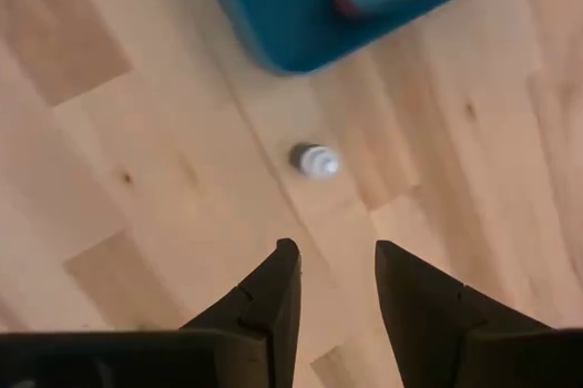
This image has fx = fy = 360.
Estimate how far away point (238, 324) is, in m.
0.060
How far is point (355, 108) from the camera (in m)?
0.233
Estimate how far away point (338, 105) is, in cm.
23.0
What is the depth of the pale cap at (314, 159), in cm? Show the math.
Real span ~ 2.0 cm
Edge pixels: (311, 178), (317, 144)
Span in the image = sqrt((317 - 311)**2 + (178 - 144)**2) = 35 px
Depth = focal length * real span / span in the image = 360 * 2.0 / 35 = 20.6 cm
